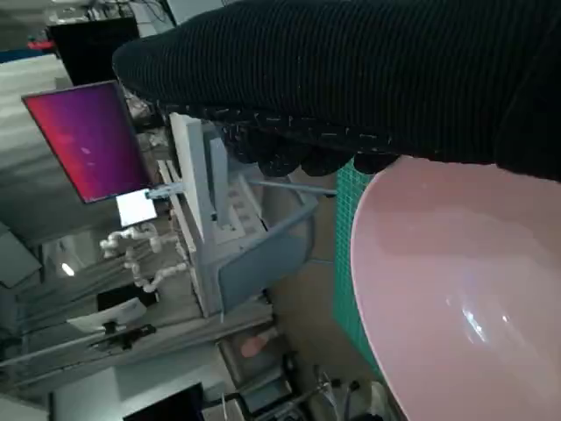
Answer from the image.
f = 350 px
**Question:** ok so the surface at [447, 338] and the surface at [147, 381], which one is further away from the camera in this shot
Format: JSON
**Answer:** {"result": "surface at [147, 381]"}

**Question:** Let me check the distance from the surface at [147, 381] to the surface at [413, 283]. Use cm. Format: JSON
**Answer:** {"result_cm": 411.3}

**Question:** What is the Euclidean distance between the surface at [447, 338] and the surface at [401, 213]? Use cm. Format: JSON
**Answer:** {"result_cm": 9.8}

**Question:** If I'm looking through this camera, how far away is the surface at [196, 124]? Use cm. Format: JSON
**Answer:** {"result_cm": 107.8}

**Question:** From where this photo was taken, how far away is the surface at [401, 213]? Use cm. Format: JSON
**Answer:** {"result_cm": 21.2}

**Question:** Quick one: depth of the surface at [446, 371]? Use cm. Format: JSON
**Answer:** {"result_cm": 23.0}

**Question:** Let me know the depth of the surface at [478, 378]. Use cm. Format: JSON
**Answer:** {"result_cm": 22.5}

